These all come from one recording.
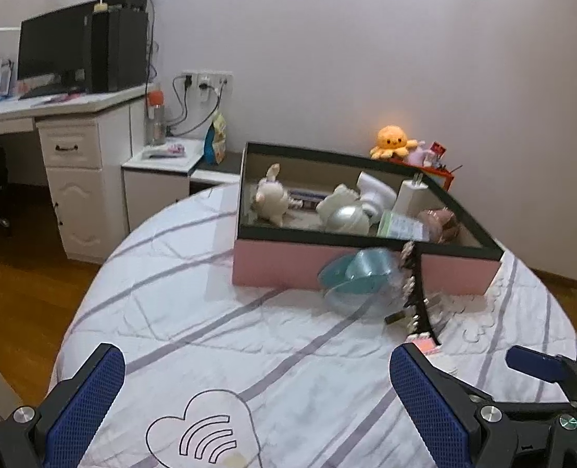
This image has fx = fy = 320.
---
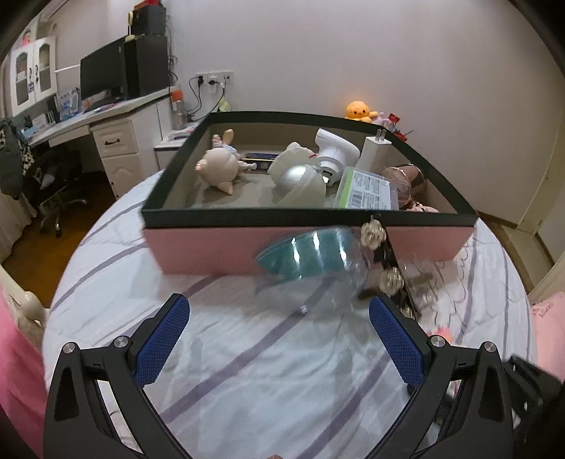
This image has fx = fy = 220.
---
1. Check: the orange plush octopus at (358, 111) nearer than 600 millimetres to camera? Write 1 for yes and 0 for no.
0
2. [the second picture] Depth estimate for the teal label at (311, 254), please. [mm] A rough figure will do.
121 millimetres.
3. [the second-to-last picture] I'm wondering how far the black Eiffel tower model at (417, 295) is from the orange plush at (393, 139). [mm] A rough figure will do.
1193 millimetres.
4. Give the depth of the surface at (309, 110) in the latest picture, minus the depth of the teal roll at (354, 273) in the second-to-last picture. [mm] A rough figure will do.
921 millimetres.
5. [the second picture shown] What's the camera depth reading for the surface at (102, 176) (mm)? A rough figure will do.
1569 millimetres.
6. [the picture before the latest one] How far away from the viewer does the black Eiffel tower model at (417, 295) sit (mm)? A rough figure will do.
249 millimetres.
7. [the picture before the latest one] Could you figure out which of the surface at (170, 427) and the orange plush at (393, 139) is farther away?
The orange plush at (393, 139).
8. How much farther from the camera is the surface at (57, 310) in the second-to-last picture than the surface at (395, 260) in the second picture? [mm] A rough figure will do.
877 millimetres.
